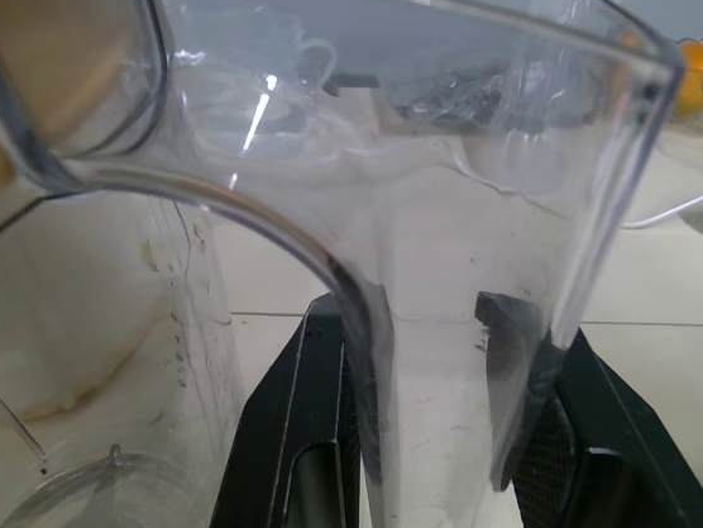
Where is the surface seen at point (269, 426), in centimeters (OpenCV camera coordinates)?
(-1.0, 2.0, 6.1)

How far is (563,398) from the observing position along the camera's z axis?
0.066 metres

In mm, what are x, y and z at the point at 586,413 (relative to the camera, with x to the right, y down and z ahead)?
(30, 19, 64)

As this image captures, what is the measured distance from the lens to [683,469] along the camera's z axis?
0.209 ft

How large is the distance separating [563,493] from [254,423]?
4.0 centimetres

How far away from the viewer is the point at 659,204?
13.54 inches

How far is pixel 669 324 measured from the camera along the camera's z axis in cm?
27.1

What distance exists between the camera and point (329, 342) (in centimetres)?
7.3

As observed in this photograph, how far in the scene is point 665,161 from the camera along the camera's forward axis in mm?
409

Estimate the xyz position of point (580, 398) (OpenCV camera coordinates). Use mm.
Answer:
(31, 18, 66)

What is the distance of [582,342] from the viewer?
78mm

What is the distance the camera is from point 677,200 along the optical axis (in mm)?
347

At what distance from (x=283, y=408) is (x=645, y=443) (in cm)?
4.6

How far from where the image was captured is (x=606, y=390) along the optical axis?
2.69 inches
